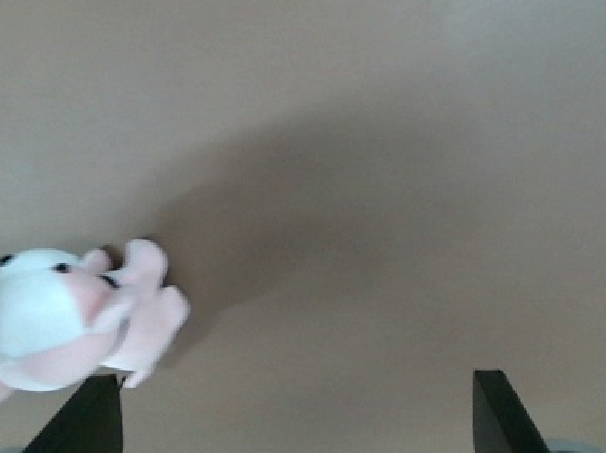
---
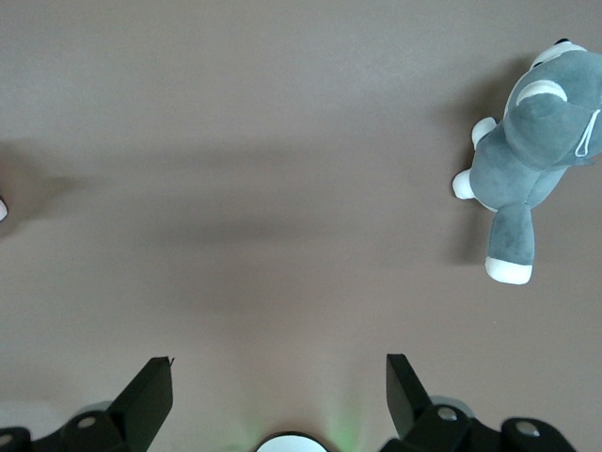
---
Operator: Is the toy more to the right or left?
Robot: right
